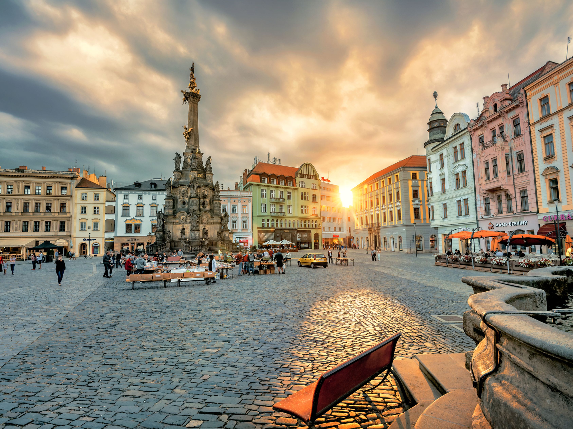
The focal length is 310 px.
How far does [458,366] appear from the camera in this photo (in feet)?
13.6

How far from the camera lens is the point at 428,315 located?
8.12 meters

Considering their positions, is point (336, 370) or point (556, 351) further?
point (336, 370)

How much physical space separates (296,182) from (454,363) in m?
67.9

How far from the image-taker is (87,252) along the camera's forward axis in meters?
57.3

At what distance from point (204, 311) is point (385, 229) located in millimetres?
51997

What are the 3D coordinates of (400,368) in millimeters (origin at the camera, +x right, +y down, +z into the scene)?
(1635, 2209, 4381)

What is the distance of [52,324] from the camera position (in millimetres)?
8003

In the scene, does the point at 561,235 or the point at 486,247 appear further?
the point at 486,247

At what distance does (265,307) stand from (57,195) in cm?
6177

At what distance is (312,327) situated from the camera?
7166 mm

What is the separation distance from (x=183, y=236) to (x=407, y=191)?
119 ft

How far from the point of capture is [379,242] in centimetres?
5910

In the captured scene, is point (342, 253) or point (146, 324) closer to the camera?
point (146, 324)

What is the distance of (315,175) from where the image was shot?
247ft

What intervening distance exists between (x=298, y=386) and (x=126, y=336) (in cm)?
440

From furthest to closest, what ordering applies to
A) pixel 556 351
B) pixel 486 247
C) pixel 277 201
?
1. pixel 277 201
2. pixel 486 247
3. pixel 556 351

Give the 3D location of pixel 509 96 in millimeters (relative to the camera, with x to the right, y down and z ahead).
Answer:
(20400, -10814, 27426)

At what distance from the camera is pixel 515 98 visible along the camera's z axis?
27.3 metres

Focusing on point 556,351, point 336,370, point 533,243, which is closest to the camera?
point 556,351

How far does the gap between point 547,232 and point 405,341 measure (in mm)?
24210

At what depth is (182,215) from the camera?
123 feet

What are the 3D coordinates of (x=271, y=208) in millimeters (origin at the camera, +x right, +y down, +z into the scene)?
(-3124, -1342, 66610)
